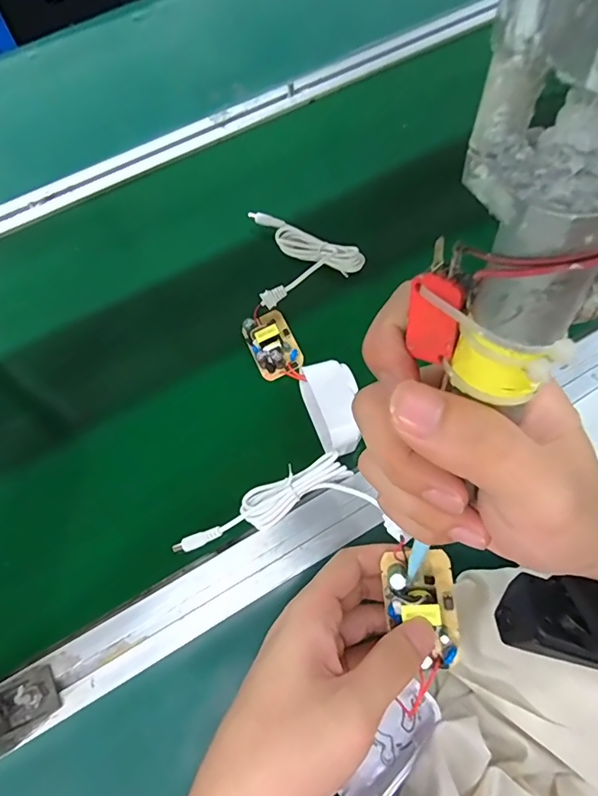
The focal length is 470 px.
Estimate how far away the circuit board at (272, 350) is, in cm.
39.7
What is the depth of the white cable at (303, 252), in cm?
43.7
